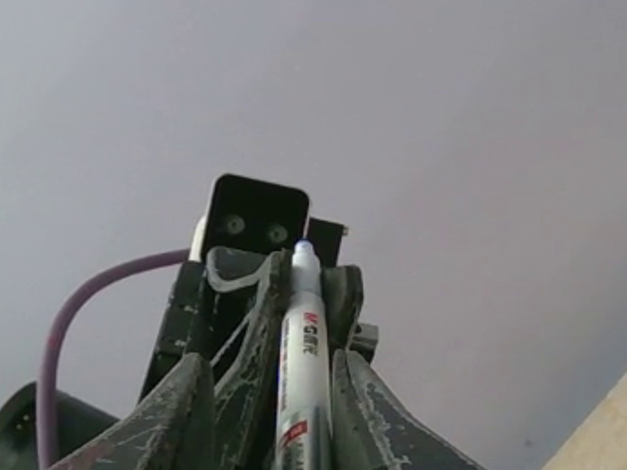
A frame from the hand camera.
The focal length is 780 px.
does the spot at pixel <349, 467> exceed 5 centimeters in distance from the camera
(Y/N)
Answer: Y
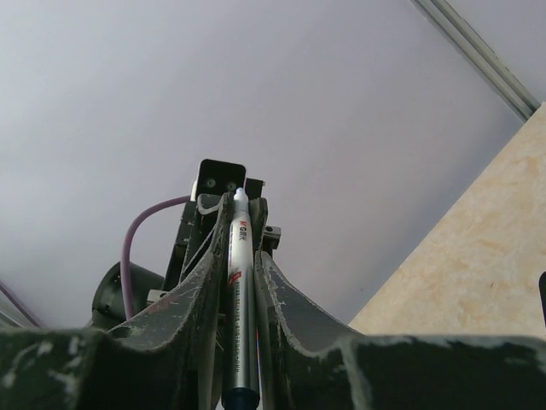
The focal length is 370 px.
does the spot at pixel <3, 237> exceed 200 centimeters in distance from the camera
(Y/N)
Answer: N
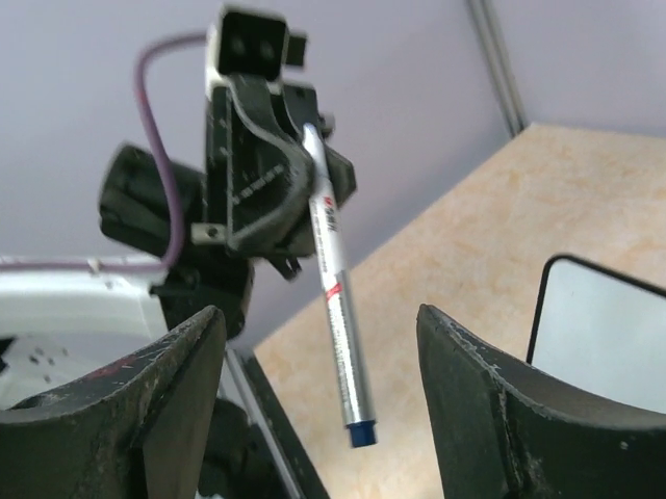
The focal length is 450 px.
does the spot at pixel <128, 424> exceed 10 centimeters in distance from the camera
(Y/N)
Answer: N
